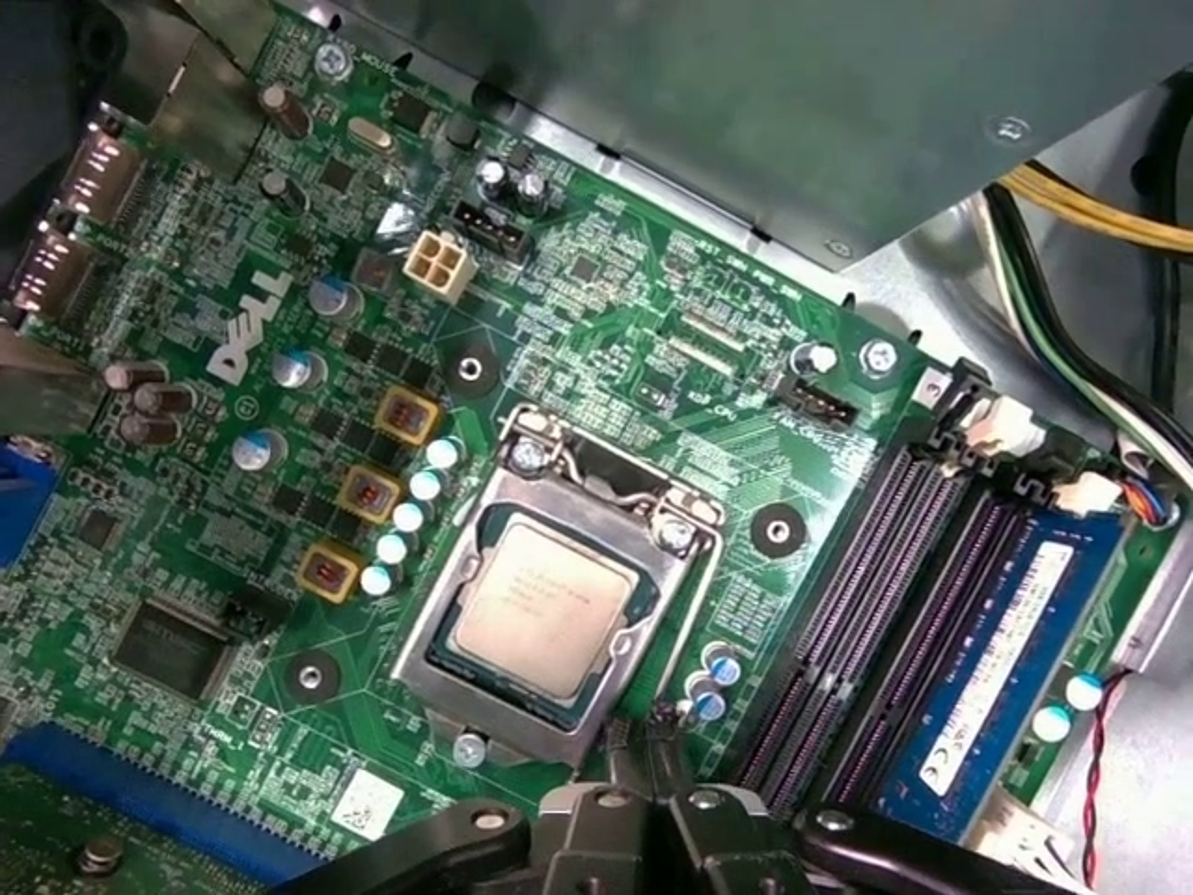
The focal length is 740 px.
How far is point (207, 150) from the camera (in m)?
0.145
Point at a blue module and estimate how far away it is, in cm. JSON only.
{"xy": [938, 784], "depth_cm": 14.2}
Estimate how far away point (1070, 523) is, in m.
0.144
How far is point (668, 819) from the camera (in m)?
0.106
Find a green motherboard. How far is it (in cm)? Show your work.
Location: (623, 325)
Edges: (236, 812), (581, 168)
Span in pixels = sqrt((581 - 236)**2 + (812 - 168)**2) = 731 px
Real span ~ 16.0 cm
Depth = focal length * real span / span in pixels = 740 * 16.0 / 731 = 16.2 cm
